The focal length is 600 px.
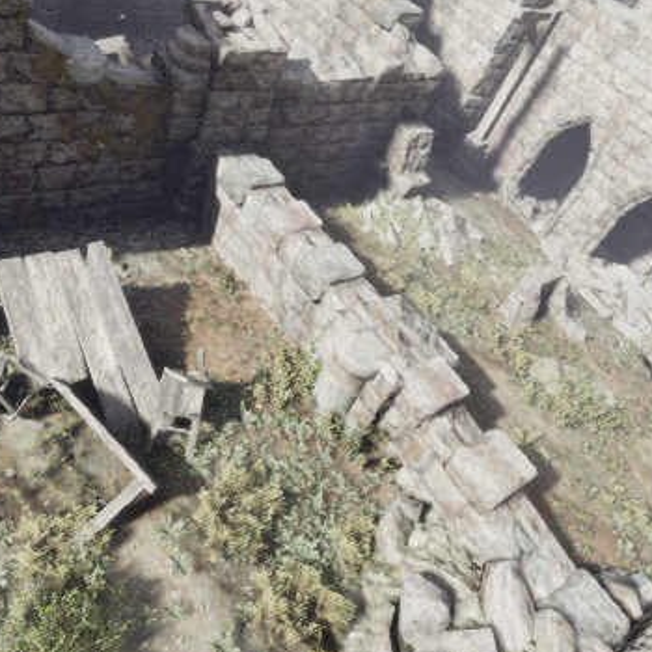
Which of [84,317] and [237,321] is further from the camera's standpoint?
[237,321]

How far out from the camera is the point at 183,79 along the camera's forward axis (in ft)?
28.7

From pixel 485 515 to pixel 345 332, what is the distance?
2.66 metres

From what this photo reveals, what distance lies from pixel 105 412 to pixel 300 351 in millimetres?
3195

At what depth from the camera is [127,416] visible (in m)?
7.37

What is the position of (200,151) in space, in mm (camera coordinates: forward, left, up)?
(9889, 2202, 3029)

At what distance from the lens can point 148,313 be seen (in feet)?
29.1

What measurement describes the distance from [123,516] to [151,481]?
1.99ft

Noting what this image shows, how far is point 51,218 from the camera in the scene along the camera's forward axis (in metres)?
9.47

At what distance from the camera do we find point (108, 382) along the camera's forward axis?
7.41 meters

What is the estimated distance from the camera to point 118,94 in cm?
847

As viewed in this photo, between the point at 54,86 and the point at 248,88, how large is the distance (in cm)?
309

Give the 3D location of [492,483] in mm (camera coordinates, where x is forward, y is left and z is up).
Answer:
(7175, -1831, -1730)

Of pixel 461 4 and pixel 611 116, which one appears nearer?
pixel 611 116

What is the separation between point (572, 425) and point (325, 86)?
733 cm

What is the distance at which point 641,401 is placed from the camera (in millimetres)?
11570

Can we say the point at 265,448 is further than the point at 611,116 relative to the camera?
No

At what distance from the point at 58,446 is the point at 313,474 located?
10.3 feet

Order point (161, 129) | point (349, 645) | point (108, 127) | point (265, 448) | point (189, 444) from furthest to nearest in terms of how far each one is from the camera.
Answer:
point (161, 129)
point (108, 127)
point (265, 448)
point (189, 444)
point (349, 645)

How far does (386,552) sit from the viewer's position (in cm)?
725

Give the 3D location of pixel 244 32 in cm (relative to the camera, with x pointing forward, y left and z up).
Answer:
(939, 137, 491)

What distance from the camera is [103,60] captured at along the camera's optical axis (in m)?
7.86

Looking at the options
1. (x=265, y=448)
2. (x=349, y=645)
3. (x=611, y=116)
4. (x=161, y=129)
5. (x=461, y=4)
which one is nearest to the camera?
(x=349, y=645)
